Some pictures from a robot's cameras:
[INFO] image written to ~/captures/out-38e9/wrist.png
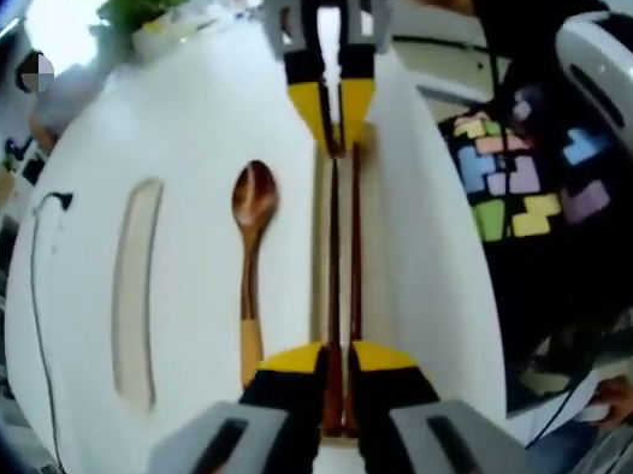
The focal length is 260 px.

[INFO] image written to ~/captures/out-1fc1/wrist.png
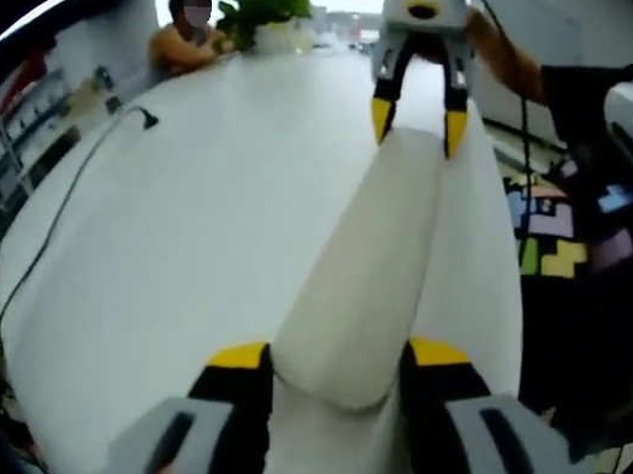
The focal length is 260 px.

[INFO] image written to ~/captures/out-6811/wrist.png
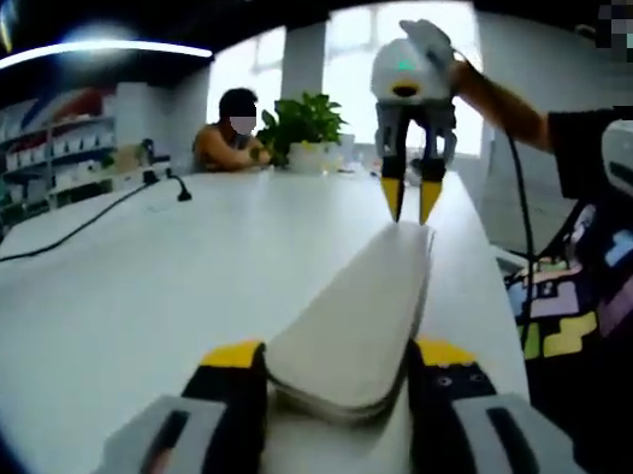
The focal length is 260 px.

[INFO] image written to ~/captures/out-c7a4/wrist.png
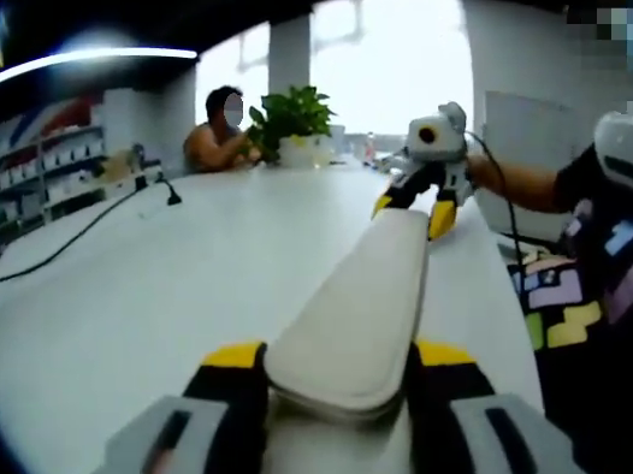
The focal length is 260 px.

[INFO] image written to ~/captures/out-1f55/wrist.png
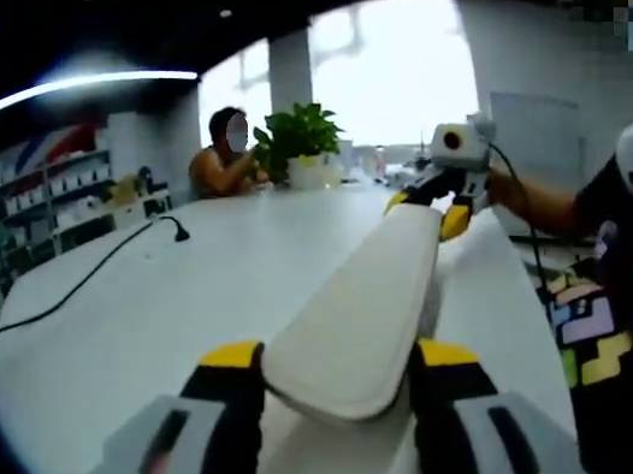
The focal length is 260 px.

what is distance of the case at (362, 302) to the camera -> Around 12.5cm
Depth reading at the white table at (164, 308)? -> Around 24.0cm
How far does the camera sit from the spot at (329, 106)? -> Around 249.9cm
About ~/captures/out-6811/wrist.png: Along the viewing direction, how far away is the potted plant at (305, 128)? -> Around 100.5cm
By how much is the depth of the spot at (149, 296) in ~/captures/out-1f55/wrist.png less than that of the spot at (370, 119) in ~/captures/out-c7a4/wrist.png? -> 207.2cm
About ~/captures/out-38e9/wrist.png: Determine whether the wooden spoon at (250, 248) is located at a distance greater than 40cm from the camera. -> No
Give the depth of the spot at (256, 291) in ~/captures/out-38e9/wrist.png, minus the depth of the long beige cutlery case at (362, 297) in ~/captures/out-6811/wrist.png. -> 3.6cm
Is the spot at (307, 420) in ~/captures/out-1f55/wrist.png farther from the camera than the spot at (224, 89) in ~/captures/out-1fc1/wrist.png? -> No
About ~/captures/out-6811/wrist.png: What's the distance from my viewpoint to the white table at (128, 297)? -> Around 16.6cm
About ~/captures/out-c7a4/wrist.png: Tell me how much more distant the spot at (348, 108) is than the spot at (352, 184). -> Around 180.1cm
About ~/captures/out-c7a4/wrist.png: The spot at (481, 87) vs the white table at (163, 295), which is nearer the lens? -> The white table at (163, 295)
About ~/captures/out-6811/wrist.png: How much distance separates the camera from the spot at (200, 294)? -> Around 18.3cm
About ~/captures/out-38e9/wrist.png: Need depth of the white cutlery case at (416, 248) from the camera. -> Around 16.8cm
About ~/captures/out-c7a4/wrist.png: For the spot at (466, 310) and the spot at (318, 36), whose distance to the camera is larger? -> The spot at (318, 36)
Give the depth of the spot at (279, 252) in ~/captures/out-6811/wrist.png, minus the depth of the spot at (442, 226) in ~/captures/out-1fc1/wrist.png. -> 9.3cm
